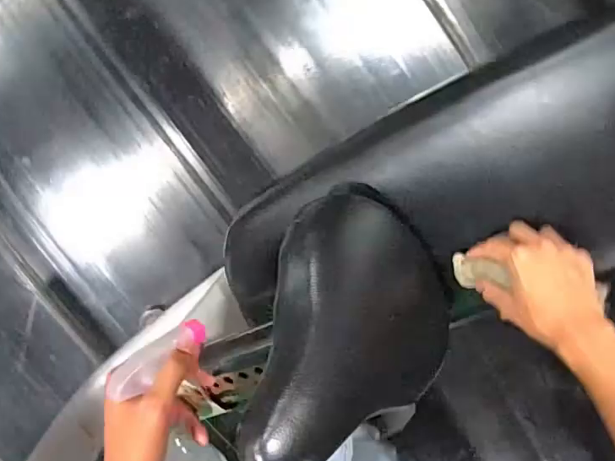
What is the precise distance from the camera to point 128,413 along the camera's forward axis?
337 mm

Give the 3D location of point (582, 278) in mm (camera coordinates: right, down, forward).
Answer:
(232, 33, 394)

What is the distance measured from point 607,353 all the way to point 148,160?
0.748 m

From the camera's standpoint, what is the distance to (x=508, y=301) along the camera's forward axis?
0.438 m

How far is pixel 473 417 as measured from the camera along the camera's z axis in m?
1.001

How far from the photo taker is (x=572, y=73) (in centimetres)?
42.6

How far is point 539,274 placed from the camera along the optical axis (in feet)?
1.313

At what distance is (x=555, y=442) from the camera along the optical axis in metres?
1.024

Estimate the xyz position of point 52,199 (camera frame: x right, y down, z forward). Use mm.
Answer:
(-459, -74, 861)

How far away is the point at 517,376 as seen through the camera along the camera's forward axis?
982 millimetres

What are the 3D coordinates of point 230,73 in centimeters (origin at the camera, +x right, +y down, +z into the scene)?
(-12.9, -26.6, 84.0)

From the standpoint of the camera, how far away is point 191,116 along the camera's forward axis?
850 mm

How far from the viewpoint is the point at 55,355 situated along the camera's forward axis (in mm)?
916
